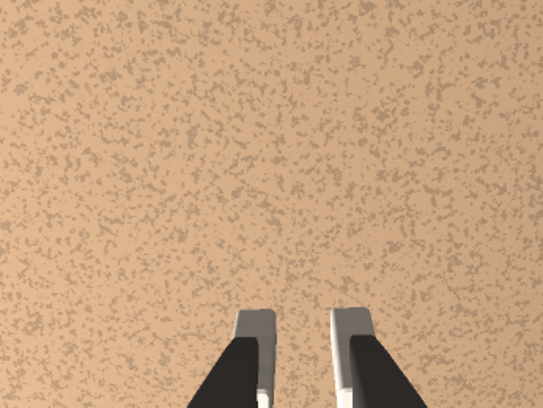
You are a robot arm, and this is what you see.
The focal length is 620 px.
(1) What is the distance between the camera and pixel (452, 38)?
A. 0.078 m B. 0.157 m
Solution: B. 0.157 m
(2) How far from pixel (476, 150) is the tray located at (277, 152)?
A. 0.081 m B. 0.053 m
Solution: B. 0.053 m
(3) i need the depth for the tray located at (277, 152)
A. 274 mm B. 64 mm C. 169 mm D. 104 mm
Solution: C. 169 mm
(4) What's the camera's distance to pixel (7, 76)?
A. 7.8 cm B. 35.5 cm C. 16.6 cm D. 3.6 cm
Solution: C. 16.6 cm
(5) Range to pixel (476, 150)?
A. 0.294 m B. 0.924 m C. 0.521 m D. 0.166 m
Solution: D. 0.166 m
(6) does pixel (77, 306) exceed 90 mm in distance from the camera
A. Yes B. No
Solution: A. Yes
